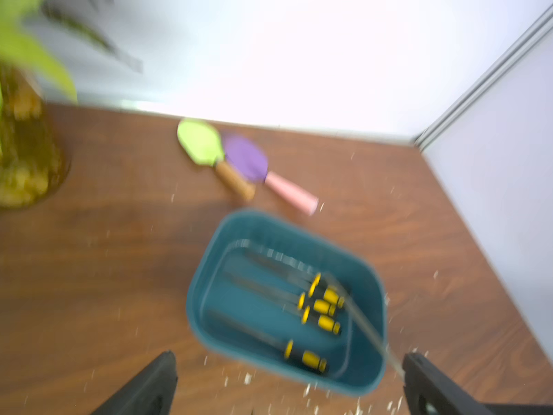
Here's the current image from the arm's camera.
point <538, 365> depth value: 0.444 meters.
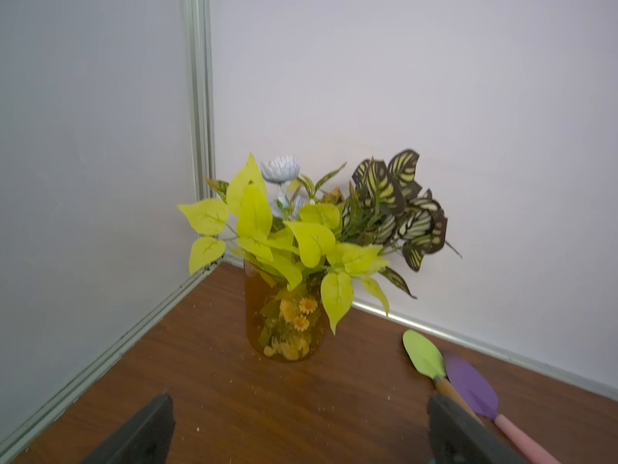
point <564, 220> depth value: 0.406 meters.
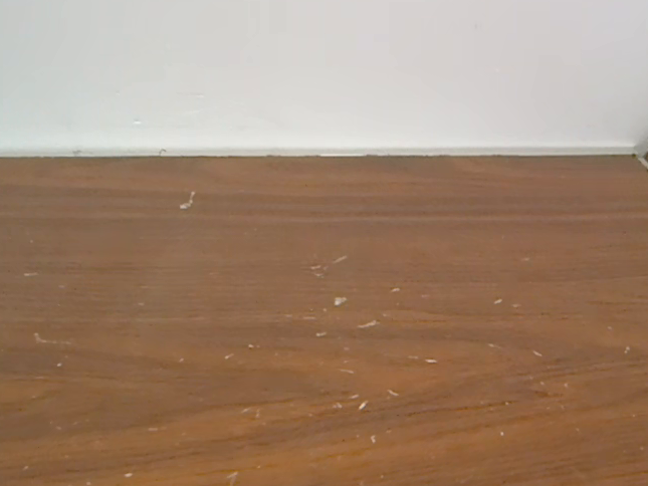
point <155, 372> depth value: 0.291 meters.
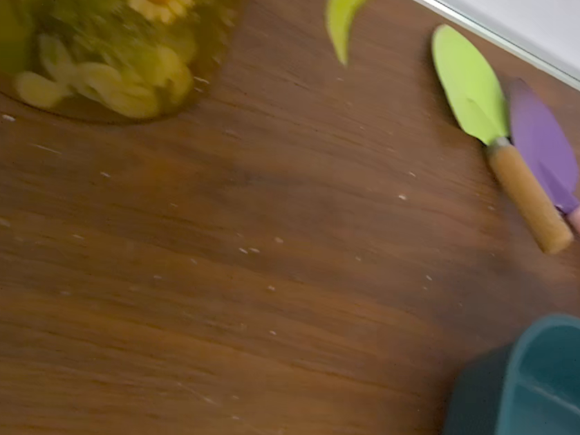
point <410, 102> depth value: 0.335 meters.
